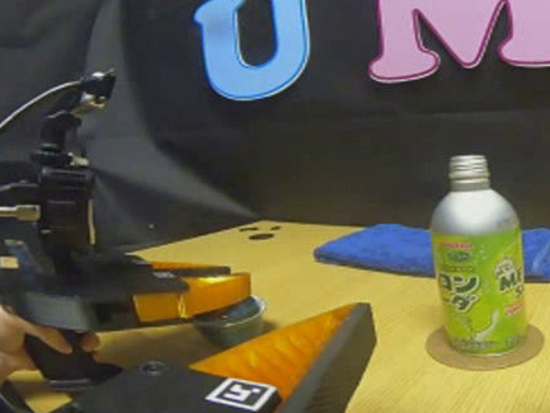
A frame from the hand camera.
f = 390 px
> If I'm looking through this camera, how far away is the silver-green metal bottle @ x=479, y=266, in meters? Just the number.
0.226
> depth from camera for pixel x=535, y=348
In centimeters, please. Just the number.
23.1
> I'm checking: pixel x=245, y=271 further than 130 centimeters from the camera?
no
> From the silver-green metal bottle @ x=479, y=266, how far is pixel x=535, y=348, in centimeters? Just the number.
10.4
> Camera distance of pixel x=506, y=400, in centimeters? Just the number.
18.8
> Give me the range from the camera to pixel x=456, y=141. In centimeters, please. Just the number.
52.8
